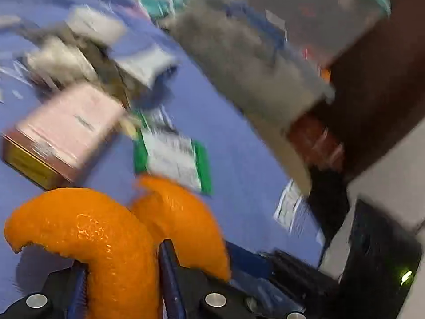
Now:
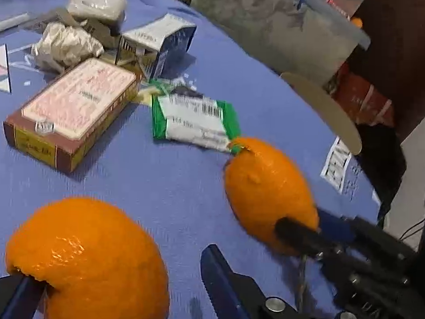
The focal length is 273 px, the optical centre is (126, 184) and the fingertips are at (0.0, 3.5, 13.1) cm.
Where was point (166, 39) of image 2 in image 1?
[155, 75]
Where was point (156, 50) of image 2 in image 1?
[144, 84]
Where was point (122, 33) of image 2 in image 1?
[113, 59]
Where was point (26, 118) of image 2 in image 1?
[24, 136]
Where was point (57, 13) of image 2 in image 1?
[58, 29]
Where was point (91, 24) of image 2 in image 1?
[86, 45]
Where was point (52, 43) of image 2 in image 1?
[51, 60]
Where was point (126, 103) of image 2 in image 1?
[112, 132]
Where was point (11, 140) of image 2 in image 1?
[3, 153]
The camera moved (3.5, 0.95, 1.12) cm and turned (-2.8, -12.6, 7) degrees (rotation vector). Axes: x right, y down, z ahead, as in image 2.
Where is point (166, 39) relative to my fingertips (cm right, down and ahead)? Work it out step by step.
In image 1: (155, 75)
Lens distortion: too large to triangulate
Estimated depth: about 25.3 cm
Right of the camera: about 4.2 cm
Down from the camera: about -15.1 cm
Offset = (right, down, depth) - fingertips = (4.2, -15.1, 25.3) - (0.0, 3.5, 13.1) = (4.2, -18.6, 12.2) cm
If I closed now, would that point be between the fingertips? no
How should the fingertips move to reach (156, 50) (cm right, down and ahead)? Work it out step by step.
In image 1: (144, 84)
Lens distortion: noticeable, but triangulation still works here
Without the rotation = (144, 84) rotated by (2.8, 12.6, -7) degrees = (193, 59)
Shift in x = 193 - 156 = 37 px
Pixels from centre = 193 - 126 = 67 px
Depth = (focal length * move right - pixels from centre * move ahead) / shift = (273 * 3.5 - 67 * 1.12) / 37 = (955.5 - 75.04) / 37 = 880.46 / 37 = 23.8 cm
Right of the camera: about 2.8 cm
Down from the camera: about -12.9 cm
Offset = (right, down, depth) - fingertips = (2.8, -12.9, 23.8) - (0.0, 3.5, 13.1) = (2.8, -16.4, 10.7) cm
If I closed now, would that point be between the fingertips? no
